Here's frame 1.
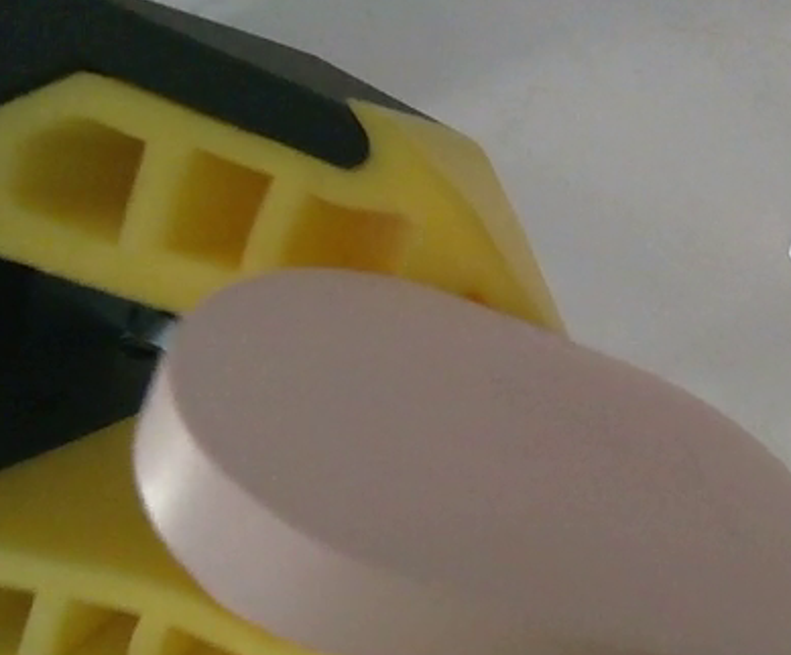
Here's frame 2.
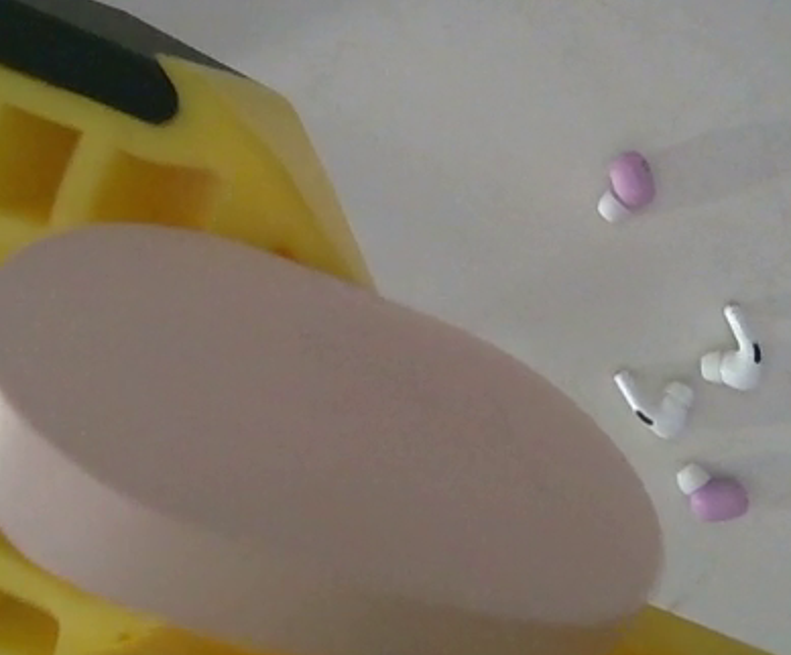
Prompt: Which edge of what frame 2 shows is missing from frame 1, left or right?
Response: right

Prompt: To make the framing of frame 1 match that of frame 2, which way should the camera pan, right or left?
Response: right

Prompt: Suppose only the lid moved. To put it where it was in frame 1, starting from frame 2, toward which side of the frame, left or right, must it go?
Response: right

